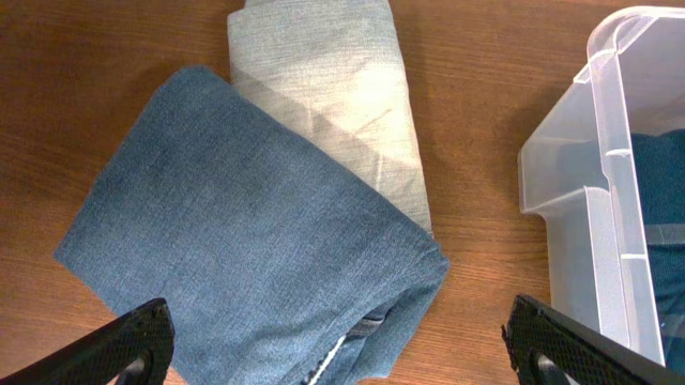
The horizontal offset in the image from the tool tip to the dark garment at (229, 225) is 7.3 cm left.
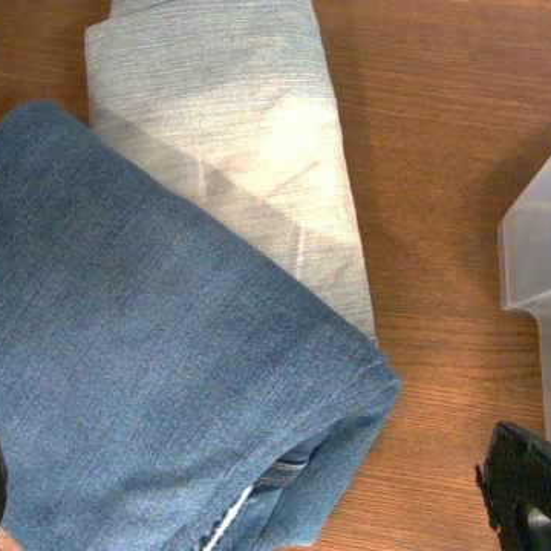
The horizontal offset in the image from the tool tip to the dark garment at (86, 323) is 7.4 cm left.
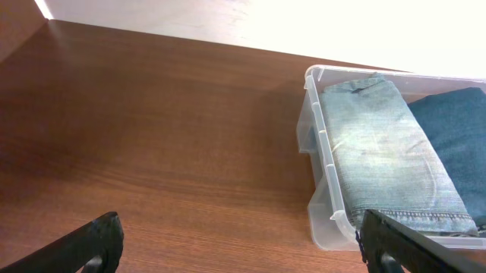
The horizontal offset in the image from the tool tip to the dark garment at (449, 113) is 32.2 cm right.
